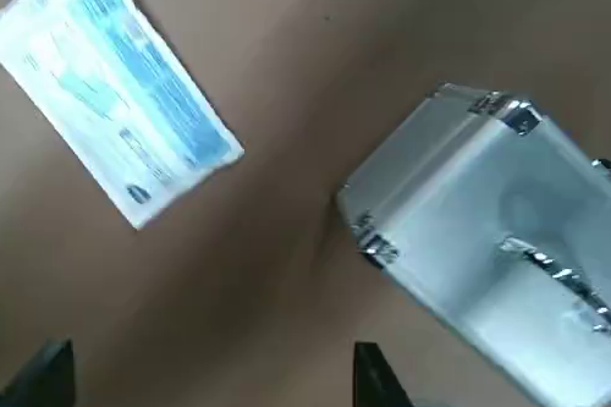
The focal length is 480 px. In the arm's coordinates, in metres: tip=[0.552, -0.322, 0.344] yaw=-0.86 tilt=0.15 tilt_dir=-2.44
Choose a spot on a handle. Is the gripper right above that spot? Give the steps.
Handle: pixel (523, 248)
Going straight down, the gripper lands at: (239, 152)
Offset right in the image: about 0.205 m
Offset up in the image: about -0.039 m
Image right, in the arm's axes = (cos(yaw), sin(yaw)) = (cos(-0.86), sin(-0.86)) = (0.652, -0.758)
Image up, in the arm's axes = (-sin(yaw), cos(yaw)) = (0.758, 0.652)
Move = offset right * image right + offset up * image up = 0.205 * (0.652, -0.758) + (-0.039) * (0.758, 0.652) = (0.104, -0.181) m
New position = tip + move = (0.552, -0.322) + (0.104, -0.181) = (0.656, -0.503) m
Length of the move = sqrt(0.104^2 + (-0.181)^2) = 0.209 m
Lined up (within 0.02 m)? 0.209 >= 0.02, so no
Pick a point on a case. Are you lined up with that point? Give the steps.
Case: pixel (479, 207)
Going straight down, the gripper lands at: (239, 152)
Offset right in the image: about 0.175 m
Offset up in the image: about -0.012 m
Image right, in the arm's axes = (cos(yaw), sin(yaw)) = (cos(-0.86), sin(-0.86)) = (0.652, -0.758)
Image up, in the arm's axes = (-sin(yaw), cos(yaw)) = (0.758, 0.652)
Move = offset right * image right + offset up * image up = 0.175 * (0.652, -0.758) + (-0.012) * (0.758, 0.652) = (0.105, -0.140) m
New position = tip + move = (0.552, -0.322) + (0.105, -0.140) = (0.657, -0.462) m
Length of the move = sqrt(0.105^2 + (-0.140)^2) = 0.175 m
Lined up (within 0.02 m)? 0.175 >= 0.02, so no
